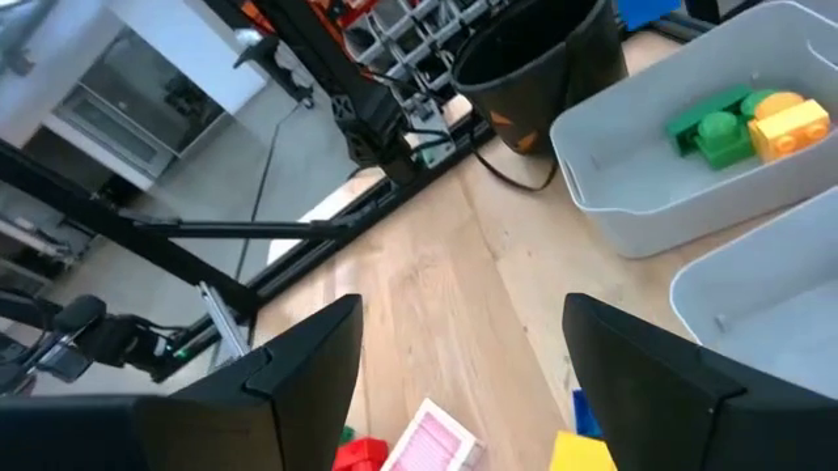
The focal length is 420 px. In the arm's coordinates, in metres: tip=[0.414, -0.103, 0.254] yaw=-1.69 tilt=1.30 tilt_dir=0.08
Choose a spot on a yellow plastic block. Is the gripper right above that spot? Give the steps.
Yellow plastic block: pixel (783, 132)
Going straight down, the gripper lands: below the picture
Offset right in the picture ≈ 0.159 m
Offset up in the picture ≈ 0.182 m
Picture right, in the arm's axes = (cos(yaw), sin(yaw)) = (cos(-1.69), sin(-1.69)) = (-0.119, -0.993)
Picture up, in the arm's axes = (-sin(yaw), cos(yaw)) = (0.993, -0.119)
Move = offset right · picture right + offset up · picture up = 0.159 · (-0.119, -0.993) + 0.182 · (0.993, -0.119) = (0.162, -0.180) m
Target = tip + move = (0.414, -0.103) + (0.162, -0.180) = (0.576, -0.283) m
Length of the move = √(0.162² + (-0.180)²) = 0.242 m
Lined up (within 0.02 m)? 0.242 ≥ 0.02, so no
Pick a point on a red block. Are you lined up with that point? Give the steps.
Red block: pixel (362, 452)
Going straight down, the gripper lands: below the picture
Offset right in the picture ≈ -0.233 m
Offset up in the picture ≈ 0.097 m
Picture right, in the arm's axes = (cos(yaw), sin(yaw)) = (cos(-1.69), sin(-1.69)) = (-0.119, -0.993)
Picture up, in the arm's axes = (-sin(yaw), cos(yaw)) = (0.993, -0.119)
Move = offset right · picture right + offset up · picture up = -0.233 · (-0.119, -0.993) + 0.097 · (0.993, -0.119) = (0.124, 0.220) m
Target = tip + move = (0.414, -0.103) + (0.124, 0.220) = (0.538, 0.117) m
Length of the move = √(0.124² + 0.220²) = 0.253 m
Lined up (within 0.02 m)? 0.253 ≥ 0.02, so no
